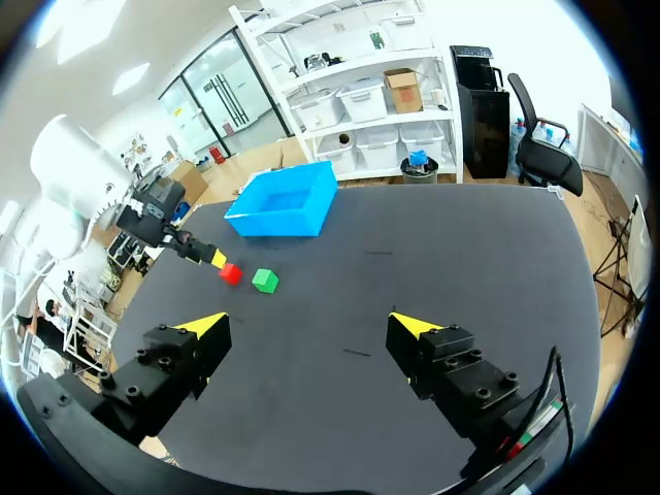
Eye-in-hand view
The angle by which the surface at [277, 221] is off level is 89°.
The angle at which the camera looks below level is 46°.
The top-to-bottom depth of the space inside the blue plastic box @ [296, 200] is 6.9 cm.
